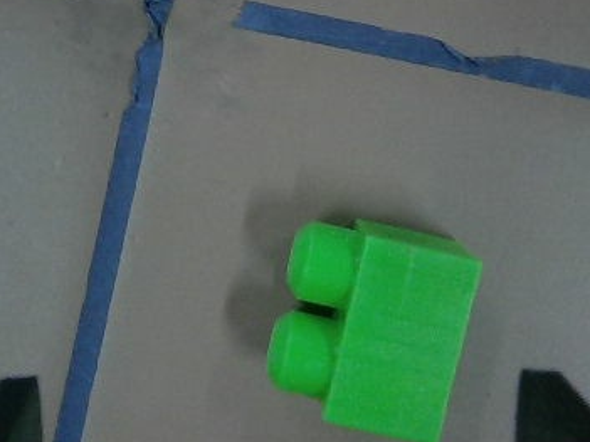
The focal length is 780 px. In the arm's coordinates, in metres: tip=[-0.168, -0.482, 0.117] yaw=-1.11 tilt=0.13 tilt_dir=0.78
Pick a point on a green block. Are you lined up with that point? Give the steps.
Green block: at (379, 358)
Going straight down, the gripper lands at: (265, 275)
Offset right in the image ≈ 0.034 m
Offset up in the image ≈ -0.020 m
Image right, in the arm's axes = (cos(yaw), sin(yaw)) = (cos(-1.11), sin(-1.11)) = (0.445, -0.896)
Image up, in the arm's axes = (-sin(yaw), cos(yaw)) = (0.896, 0.445)
Move = offset right × image right + offset up × image up = 0.034 × (0.445, -0.896) + (-0.020) × (0.896, 0.445) = (-0.003, -0.039) m
New position = tip + move = (-0.168, -0.482) + (-0.003, -0.039) = (-0.171, -0.521) m
Distance to move = √((-0.003)² + (-0.039)²) = 0.039 m
Lined up (within 0.02 m)? 0.039 ≥ 0.02, so no
